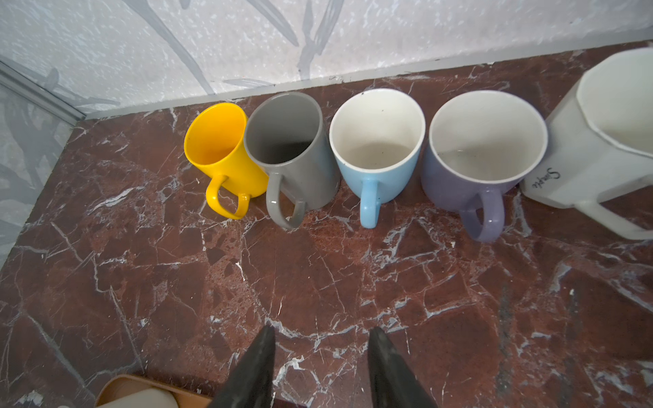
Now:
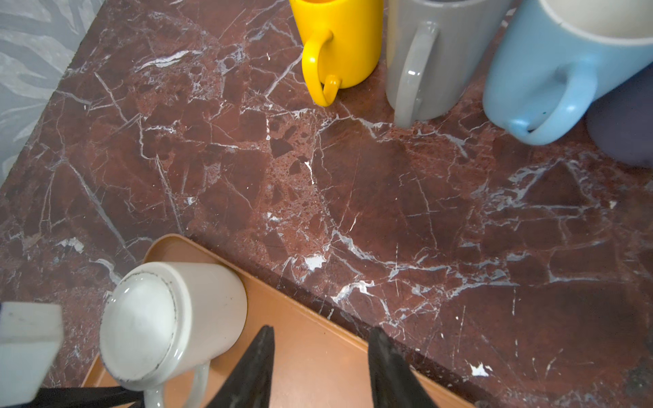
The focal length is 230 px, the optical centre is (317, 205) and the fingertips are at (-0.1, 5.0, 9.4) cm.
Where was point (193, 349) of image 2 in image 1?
out of view
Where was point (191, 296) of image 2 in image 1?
out of view
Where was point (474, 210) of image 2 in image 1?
[365, 273]
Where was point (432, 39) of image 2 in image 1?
[279, 180]
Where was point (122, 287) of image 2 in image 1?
out of view
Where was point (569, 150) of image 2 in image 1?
[417, 210]
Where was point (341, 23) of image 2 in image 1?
[231, 169]
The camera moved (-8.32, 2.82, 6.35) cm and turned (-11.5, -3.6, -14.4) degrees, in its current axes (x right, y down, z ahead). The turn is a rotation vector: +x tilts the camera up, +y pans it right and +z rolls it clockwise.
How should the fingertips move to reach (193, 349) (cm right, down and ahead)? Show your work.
Same point in image 1: out of view, so can't triangulate
Depth ≈ 17.6 cm
Right of the camera ≈ -9.6 cm
Down from the camera ≈ 10.3 cm
From the fingertips = (right, down, depth) − fingertips = (-9.6, 10.3, 17.6) − (-0.1, 5.0, 9.4) = (-9.5, 5.3, 8.2) cm
If I closed now, would that point be between the fingertips? no
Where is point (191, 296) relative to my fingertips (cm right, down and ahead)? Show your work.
Same point in image 1: out of view, so can't triangulate
Depth ≈ 18.0 cm
Right of the camera ≈ -9.9 cm
Down from the camera ≈ 6.6 cm
From the fingertips = (right, down, depth) − fingertips = (-9.9, 6.6, 18.0) − (-0.1, 5.0, 9.4) = (-9.8, 1.6, 8.6) cm
If I closed now, would that point be between the fingertips? no
